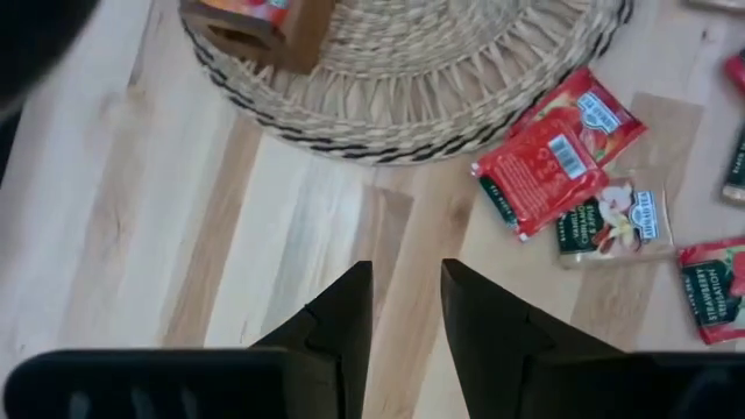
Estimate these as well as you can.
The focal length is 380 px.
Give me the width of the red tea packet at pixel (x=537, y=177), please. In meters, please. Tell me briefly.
roughly 0.071 m
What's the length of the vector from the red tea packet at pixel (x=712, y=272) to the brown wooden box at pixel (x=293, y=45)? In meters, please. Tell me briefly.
Just about 0.324 m.
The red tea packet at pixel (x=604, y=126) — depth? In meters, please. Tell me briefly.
Somewhere near 0.259 m.
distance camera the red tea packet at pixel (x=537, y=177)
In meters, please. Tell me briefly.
Estimated at 0.264 m.
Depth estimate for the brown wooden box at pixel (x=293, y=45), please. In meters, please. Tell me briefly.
I'd say 0.257 m.
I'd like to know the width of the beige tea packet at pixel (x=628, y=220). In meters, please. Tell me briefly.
0.074 m, roughly.
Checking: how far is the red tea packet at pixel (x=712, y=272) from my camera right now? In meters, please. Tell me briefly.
It's roughly 0.253 m from the lens.
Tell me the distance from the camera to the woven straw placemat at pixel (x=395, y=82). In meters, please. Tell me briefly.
0.287 m from the camera.
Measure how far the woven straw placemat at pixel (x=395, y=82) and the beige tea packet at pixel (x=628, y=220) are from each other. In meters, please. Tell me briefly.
Straight line: 0.194 m.
